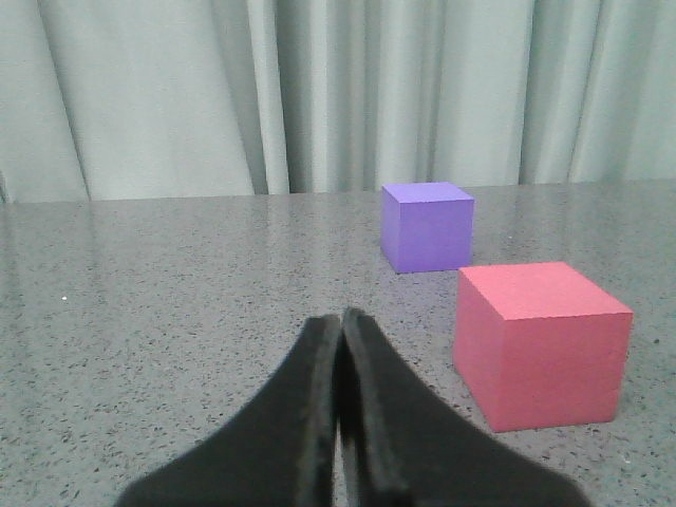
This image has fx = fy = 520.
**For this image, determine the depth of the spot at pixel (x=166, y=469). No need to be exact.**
Roughly 6 cm.

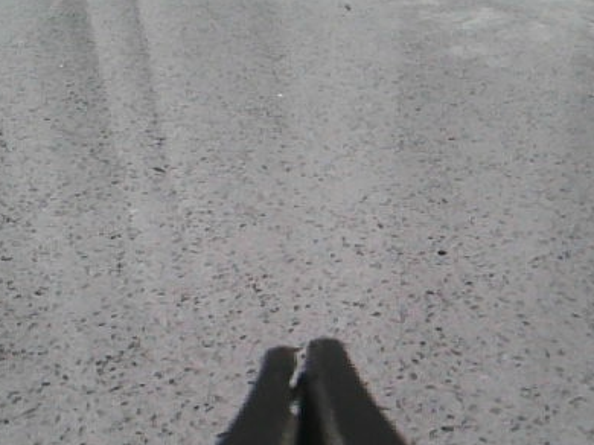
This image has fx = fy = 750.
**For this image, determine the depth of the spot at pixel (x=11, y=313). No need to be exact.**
Roughly 24 cm.

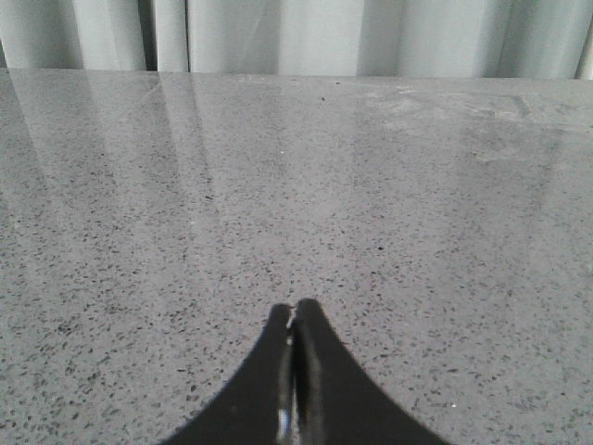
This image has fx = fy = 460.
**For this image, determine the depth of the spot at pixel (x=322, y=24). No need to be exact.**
Roughly 60 cm.

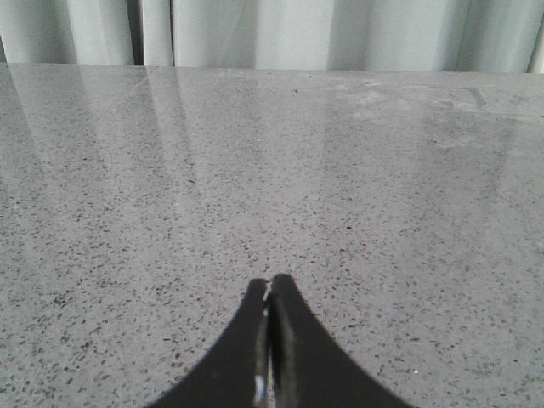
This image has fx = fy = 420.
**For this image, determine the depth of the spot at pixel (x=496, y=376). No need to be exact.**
Roughly 18 cm.

